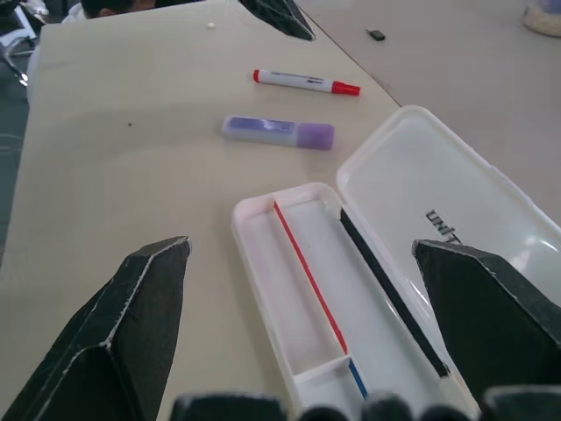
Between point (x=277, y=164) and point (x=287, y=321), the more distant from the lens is point (x=277, y=164).
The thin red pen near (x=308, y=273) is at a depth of 24 cm.
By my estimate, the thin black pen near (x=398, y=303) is 22 cm from the camera.
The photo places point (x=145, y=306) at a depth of 7 cm.
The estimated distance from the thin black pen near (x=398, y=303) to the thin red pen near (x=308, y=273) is 6 cm.
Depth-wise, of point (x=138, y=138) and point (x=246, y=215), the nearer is point (x=246, y=215).
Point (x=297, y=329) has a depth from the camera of 22 cm.
